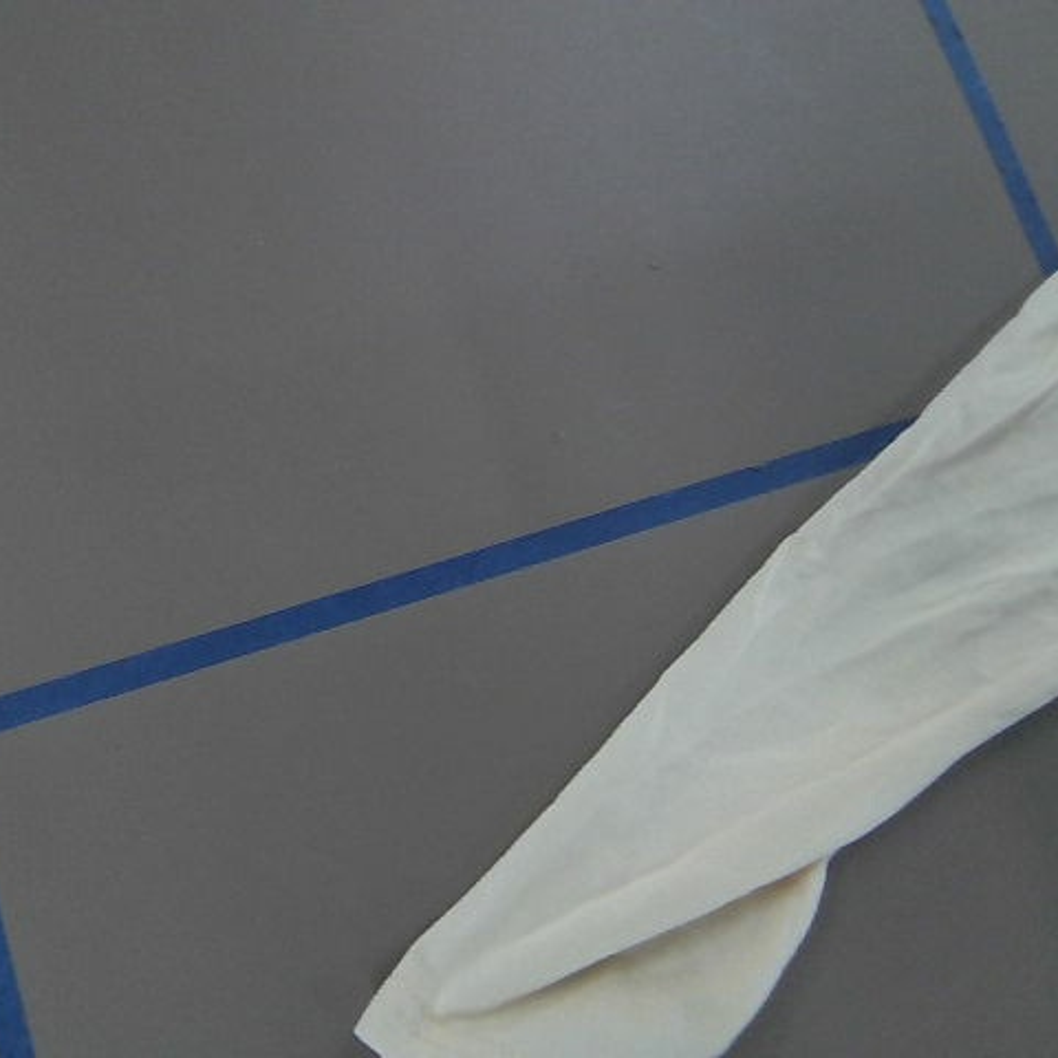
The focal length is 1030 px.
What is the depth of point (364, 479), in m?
0.322
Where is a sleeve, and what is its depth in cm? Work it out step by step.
Position in the image: (955, 589)
Edge pixels: (725, 607), (913, 796)
Size in pixels = √((913 − 725)² + (796 − 607)²) = 267 px
Real size ≈ 7.8 cm
Distance from the camera = focal length × real size ÷ size in pixels = 1030 × 7.8 ÷ 267 = 30.1 cm
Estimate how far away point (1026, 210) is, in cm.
36.7
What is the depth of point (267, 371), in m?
0.326
